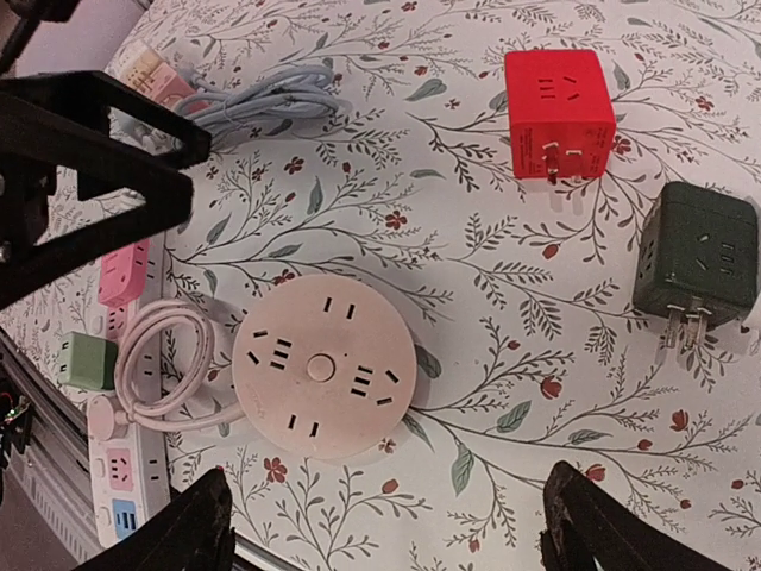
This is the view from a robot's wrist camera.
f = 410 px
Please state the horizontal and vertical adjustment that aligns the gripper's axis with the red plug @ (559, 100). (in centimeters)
Right 9.5 centimetres, then up 9.7 centimetres
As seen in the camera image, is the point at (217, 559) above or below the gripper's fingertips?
Below
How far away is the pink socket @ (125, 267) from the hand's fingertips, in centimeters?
28.8 centimetres
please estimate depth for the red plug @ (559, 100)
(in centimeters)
18.8 centimetres
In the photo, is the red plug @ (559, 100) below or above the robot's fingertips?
Above
